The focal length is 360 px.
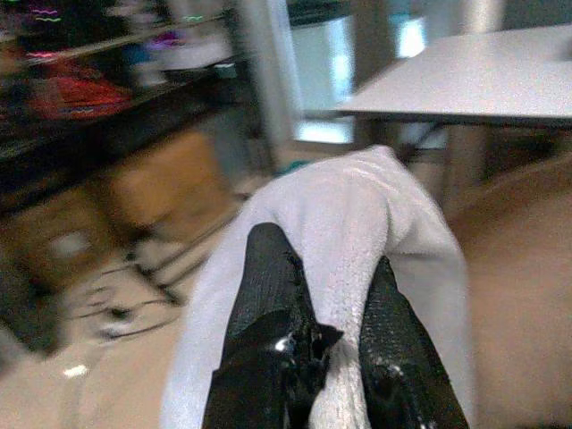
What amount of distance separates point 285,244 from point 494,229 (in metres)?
0.42

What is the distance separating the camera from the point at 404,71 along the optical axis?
2.734 ft

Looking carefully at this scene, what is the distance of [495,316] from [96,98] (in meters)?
1.07

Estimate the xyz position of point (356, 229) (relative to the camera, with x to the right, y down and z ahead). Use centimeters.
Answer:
(1.4, 0.3, 7.5)

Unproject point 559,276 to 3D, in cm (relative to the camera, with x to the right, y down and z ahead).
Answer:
(29.4, 6.9, 39.0)

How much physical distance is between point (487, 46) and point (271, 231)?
39.82 inches

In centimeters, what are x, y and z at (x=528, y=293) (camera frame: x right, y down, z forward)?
(26.3, 8.8, 39.3)

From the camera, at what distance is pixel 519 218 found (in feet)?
1.35

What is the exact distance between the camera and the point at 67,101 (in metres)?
1.02

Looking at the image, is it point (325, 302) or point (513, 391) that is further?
point (513, 391)

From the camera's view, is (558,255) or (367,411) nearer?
(367,411)

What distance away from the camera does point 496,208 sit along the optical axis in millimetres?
433

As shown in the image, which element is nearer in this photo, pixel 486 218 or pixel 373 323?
pixel 373 323

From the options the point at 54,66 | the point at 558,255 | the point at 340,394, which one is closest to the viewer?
the point at 340,394

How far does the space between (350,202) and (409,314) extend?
29 mm

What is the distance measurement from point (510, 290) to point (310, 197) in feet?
1.31

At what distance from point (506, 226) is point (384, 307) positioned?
1.382 ft

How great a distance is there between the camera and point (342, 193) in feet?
0.28

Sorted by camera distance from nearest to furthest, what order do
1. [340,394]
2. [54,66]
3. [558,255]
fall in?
[340,394], [558,255], [54,66]

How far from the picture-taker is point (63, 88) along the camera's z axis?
3.256ft

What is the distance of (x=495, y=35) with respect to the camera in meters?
0.93

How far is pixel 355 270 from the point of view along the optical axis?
0.220ft

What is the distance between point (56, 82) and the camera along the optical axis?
981 mm
